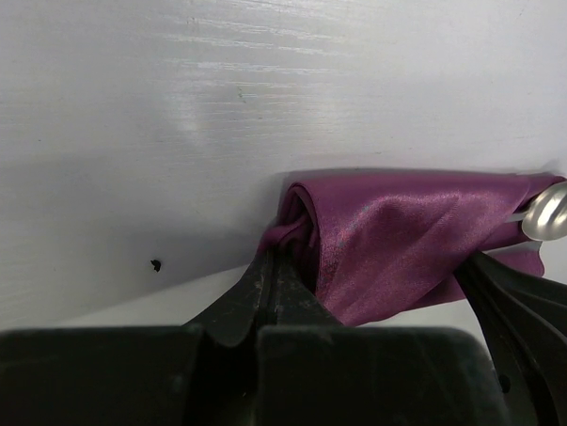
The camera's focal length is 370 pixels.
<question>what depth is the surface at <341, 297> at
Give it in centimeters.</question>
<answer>17 cm</answer>
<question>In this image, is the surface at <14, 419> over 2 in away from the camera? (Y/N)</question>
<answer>N</answer>
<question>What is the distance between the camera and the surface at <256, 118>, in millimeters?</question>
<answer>116 mm</answer>
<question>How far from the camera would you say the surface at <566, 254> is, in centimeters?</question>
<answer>37 cm</answer>
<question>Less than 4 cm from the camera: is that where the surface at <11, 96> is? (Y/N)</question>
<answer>N</answer>
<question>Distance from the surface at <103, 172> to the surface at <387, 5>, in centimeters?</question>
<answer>10 cm</answer>
